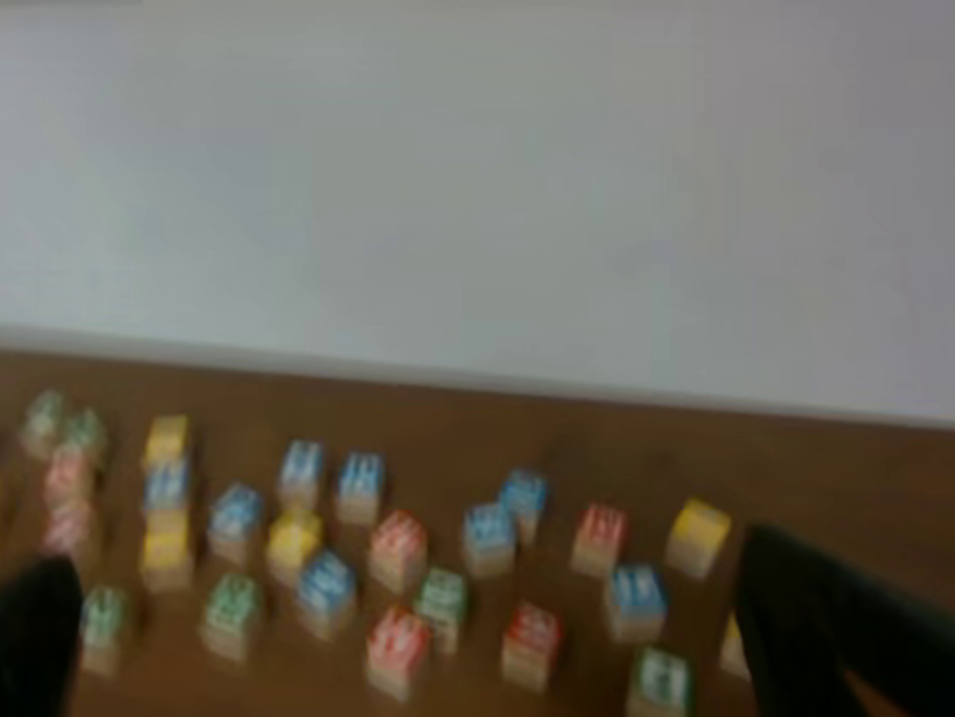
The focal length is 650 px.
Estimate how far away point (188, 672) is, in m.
0.43
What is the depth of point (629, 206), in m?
0.52
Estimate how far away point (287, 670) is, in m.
0.42
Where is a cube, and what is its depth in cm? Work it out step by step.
Position in the image: (701, 528)
Edges: (681, 571), (712, 509)
Size in the image = √((712 − 681)² + (571 − 509)²) = 69 px
True size ≈ 5.1 cm
Depth = focal length × true size / size in the image = 650 × 5.1 / 69 = 48.0 cm
